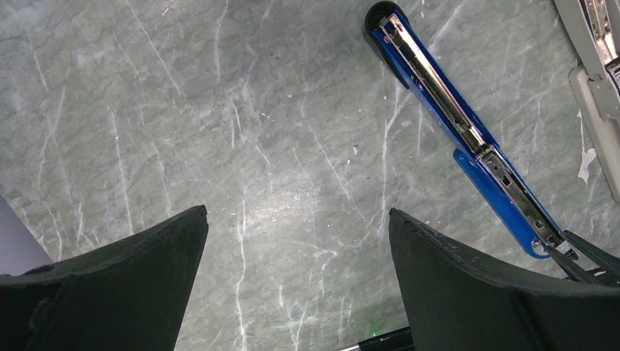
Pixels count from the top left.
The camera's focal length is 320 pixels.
gap fingertips the blue stapler:
189mm.
